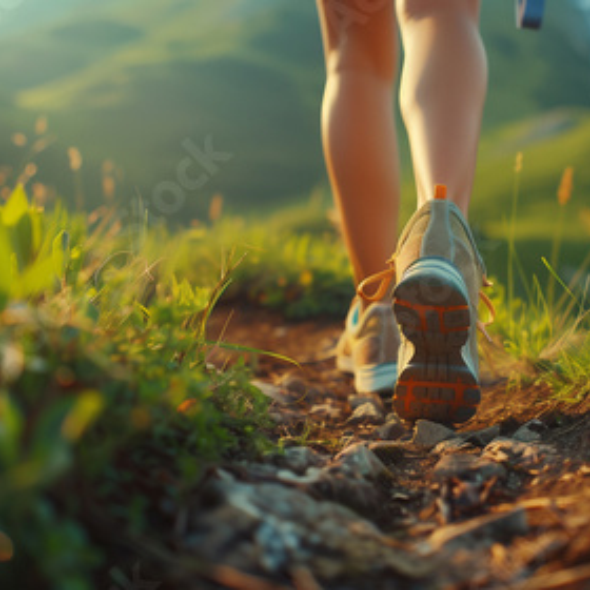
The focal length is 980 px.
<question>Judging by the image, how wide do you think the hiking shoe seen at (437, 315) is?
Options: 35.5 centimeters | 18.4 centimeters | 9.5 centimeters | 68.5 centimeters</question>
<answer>9.5 centimeters</answer>
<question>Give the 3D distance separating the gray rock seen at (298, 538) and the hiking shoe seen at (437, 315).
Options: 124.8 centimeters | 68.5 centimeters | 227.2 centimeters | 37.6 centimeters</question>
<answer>37.6 centimeters</answer>
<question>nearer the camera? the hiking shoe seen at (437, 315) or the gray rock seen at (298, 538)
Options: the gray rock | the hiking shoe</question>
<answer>the gray rock</answer>
